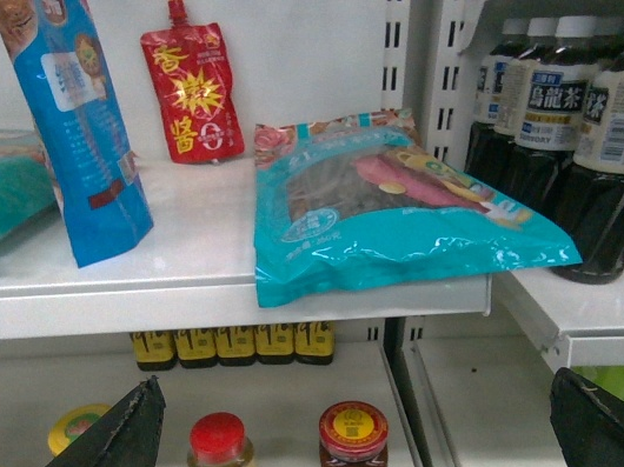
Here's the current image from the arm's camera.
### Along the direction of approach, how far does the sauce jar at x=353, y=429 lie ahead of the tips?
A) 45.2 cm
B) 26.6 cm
B

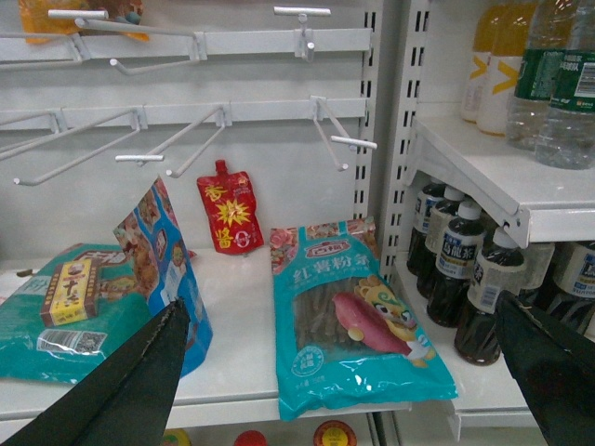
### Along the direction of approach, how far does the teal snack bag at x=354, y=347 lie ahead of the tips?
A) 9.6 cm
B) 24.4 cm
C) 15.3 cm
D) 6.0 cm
B

